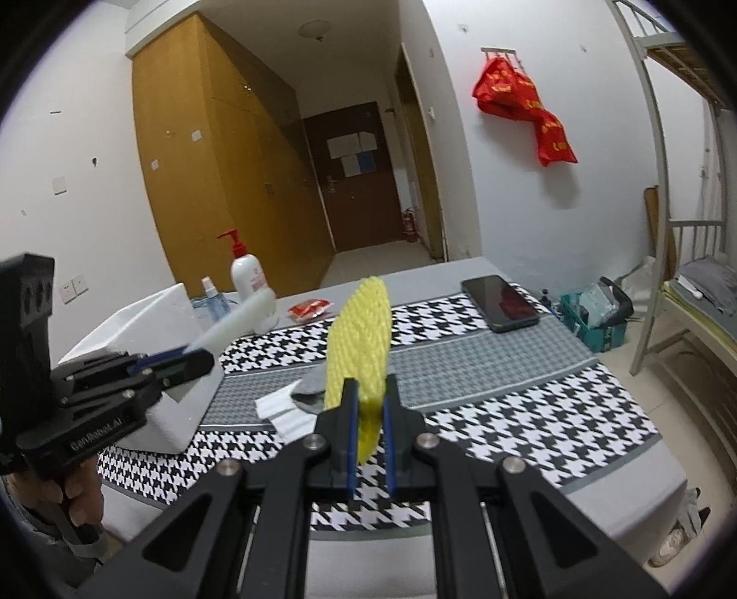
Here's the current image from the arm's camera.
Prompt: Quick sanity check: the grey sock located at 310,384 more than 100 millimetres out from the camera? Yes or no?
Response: Yes.

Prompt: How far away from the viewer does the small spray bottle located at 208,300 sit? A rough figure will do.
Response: 510 millimetres.

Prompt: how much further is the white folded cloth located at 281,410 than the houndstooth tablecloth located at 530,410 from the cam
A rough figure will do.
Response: 63 millimetres.

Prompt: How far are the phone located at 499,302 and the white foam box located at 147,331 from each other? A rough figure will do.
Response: 471 millimetres.

